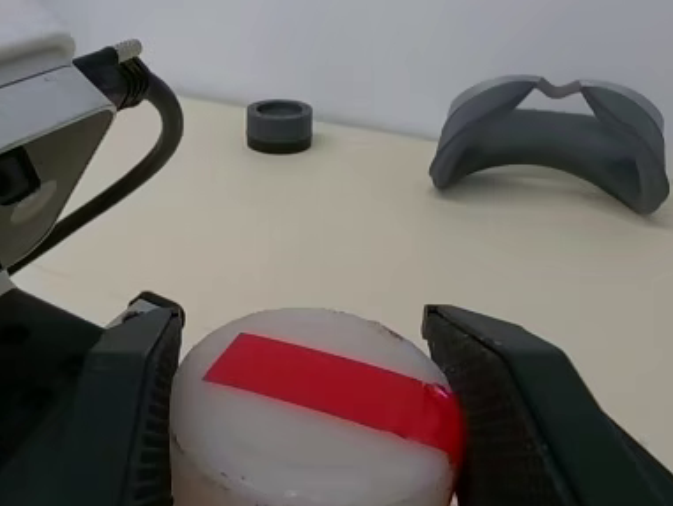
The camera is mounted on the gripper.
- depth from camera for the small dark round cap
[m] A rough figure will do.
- 0.63 metres
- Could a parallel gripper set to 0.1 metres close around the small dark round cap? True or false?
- true
